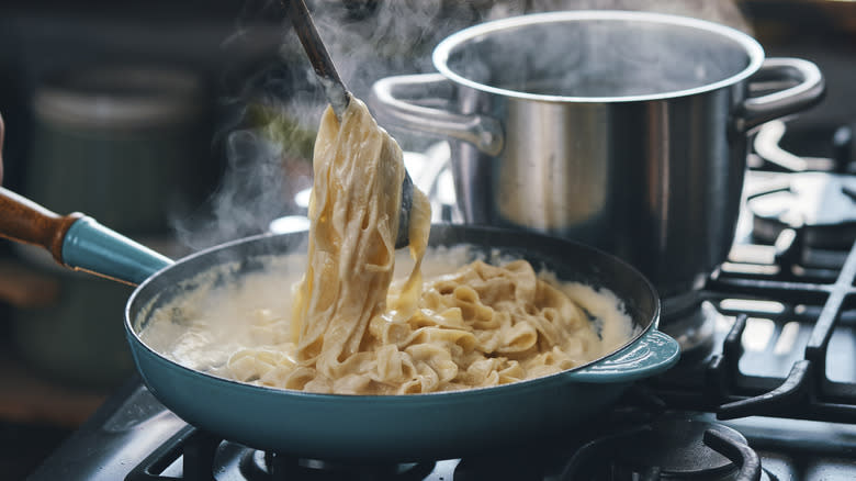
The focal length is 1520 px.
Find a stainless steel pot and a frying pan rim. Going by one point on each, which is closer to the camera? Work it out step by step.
Stainless steel pot: at (601, 130), depth ≈ 94.4 cm
Frying pan rim: at (392, 399), depth ≈ 78.4 cm
Comparison: 78.4 < 94.4
Answer: frying pan rim
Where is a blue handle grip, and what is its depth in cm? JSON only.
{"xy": [633, 360], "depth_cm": 82.1}
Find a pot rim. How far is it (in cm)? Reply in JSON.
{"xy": [584, 17], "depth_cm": 108.0}
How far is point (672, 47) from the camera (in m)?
1.068
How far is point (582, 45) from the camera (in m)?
1.088
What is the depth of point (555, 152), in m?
0.959
